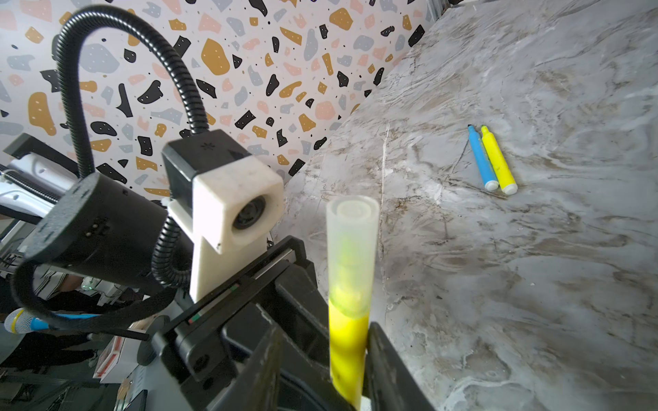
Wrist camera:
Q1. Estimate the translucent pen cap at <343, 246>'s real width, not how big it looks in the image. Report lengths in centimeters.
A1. 1.5cm

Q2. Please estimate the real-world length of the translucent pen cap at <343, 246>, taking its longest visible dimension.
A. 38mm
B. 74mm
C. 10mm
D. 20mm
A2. A.

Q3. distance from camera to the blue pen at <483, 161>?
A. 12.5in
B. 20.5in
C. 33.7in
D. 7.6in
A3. A.

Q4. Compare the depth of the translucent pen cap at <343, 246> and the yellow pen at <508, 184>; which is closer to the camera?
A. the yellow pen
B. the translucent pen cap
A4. B.

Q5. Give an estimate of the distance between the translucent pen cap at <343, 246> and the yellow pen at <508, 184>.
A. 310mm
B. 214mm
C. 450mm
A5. A.

